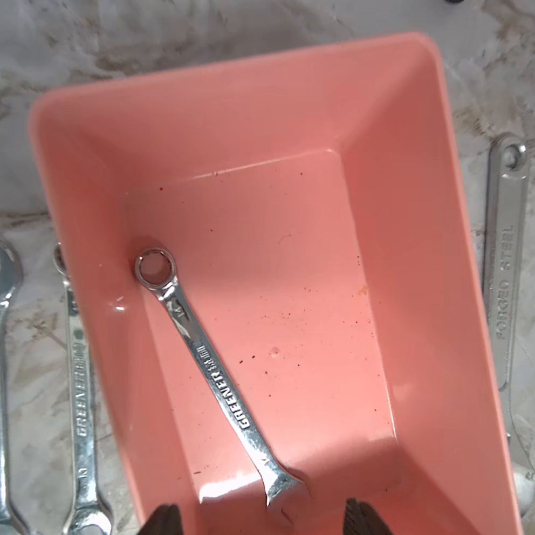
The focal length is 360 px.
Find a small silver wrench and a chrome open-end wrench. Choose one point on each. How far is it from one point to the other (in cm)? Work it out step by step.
Small silver wrench: at (510, 158), depth ≈ 24.2 cm
Chrome open-end wrench: at (283, 488), depth ≈ 22.2 cm
Offset in the image plane ≈ 24.9 cm
Depth offset = 24.2 - 22.2 = 2.0 cm
Total distance = sqrt(offset in the image plane^2 + depth offset^2) = sqrt(24.9^2 + 2.0^2) = 25.0 cm
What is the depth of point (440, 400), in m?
0.188
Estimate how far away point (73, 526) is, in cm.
20.7
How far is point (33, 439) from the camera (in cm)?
20.0
